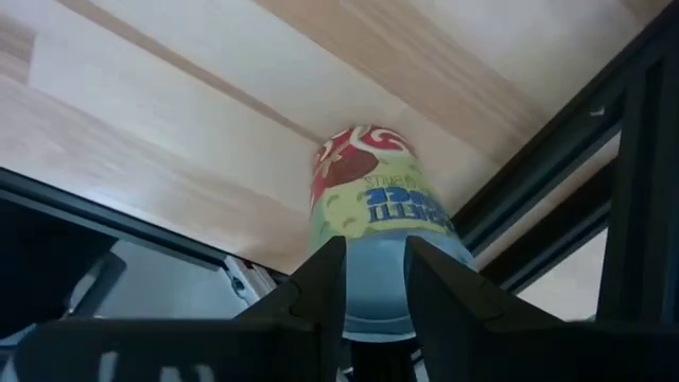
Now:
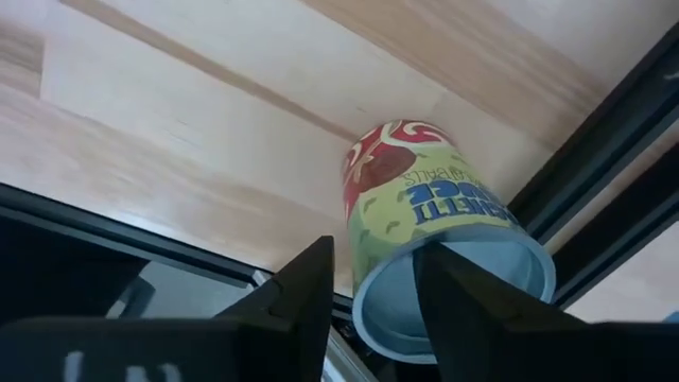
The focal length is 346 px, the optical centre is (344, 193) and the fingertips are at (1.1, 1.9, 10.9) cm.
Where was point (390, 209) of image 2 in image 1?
[350, 206]
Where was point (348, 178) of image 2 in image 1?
[317, 172]
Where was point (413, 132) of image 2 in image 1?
[379, 138]
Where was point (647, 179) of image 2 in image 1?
[575, 197]
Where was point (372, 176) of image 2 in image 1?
[338, 175]
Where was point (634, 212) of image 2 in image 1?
[563, 225]
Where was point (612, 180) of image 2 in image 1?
[546, 196]
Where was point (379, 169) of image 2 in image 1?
[344, 169]
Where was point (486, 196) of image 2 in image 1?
[431, 205]
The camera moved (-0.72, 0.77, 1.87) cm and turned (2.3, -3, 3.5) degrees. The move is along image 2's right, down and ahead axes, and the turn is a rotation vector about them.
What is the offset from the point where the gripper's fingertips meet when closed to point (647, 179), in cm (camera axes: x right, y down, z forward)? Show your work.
Match in image 1: (575, 197)
Lens distortion: small
With the camera's turn undone = (575, 197) rotated by (-2.3, 3, -3.5) degrees = (603, 196)
Shift in x = 603 - 647 = -44 px
Pixels from centre = 603 - 344 = 259 px
Depth = (focal length * move right - pixels from centre * move ahead) / shift = (346 * (-0.72) - 259 * 1.87) / (-44) = (-249.12 - 484.33) / (-44) = -733.45 / (-44) = 16.7 cm
Right of the camera ≈ 14.9 cm
Down from the camera ≈ -0.7 cm
Offset = (right, down, depth) - fingertips = (14.9, -0.7, 16.7) - (1.1, 1.9, 10.9) = (13.8, -2.6, 5.8) cm
Between the fingers? no
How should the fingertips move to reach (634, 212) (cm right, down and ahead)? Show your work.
Match in image 1: (563, 225)
Lens distortion: small
With the camera's turn undone = (563, 225) rotated by (-2.3, 3, -3.5) degrees = (592, 226)
Shift in x = 592 - 634 = -42 px
Pixels from centre = 592 - 344 = 248 px
Depth = (focal length * move right - pixels from centre * move ahead) / shift = (346 * (-0.72) - 248 * 1.87) / (-42) = (-249.12 - 463.76) / (-42) = -712.88 / (-42) = 17.0 cm
Right of the camera ≈ 14.5 cm
Down from the camera ≈ 1.0 cm
Offset = (right, down, depth) - fingertips = (14.5, 1.0, 17.0) - (1.1, 1.9, 10.9) = (13.4, -0.9, 6.1) cm
Between the fingers? no
